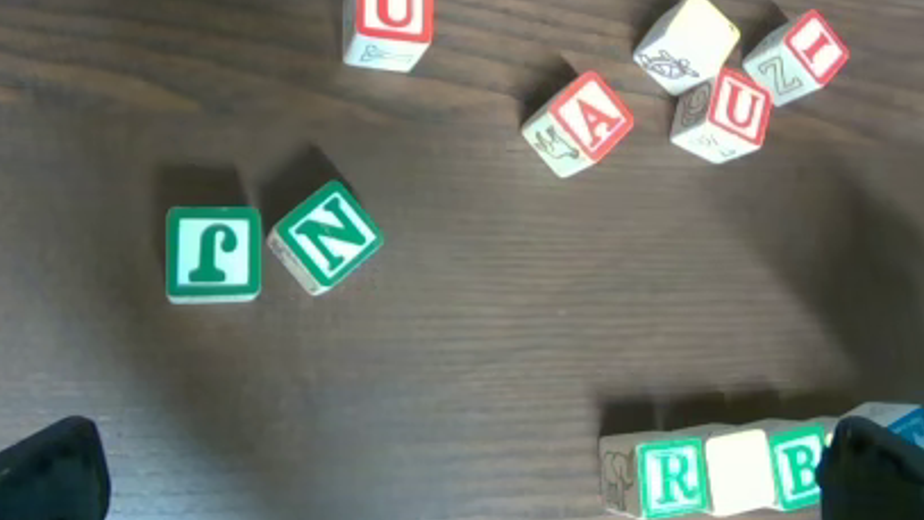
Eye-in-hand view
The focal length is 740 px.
Is it wrong to say that the green block at (212, 235) sits left of the red-lettered cube at (389, 10) from the camera's point of view? No
If the red-lettered cube at (389, 10) were pushed straight toward the green block at (212, 235), which way would it move from the camera's view, left or right? Left
